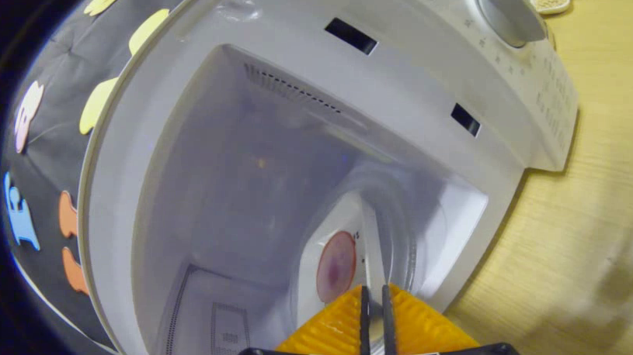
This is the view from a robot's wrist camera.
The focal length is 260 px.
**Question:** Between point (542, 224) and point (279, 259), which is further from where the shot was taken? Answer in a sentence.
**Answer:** Between point (279, 259) and point (542, 224), the one lying at greater depth is point (279, 259).

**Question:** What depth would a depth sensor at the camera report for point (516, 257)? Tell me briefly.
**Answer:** The depth at point (516, 257) is 132 mm.

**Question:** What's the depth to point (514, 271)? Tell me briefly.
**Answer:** The z-distance from the camera to point (514, 271) is 128 mm.

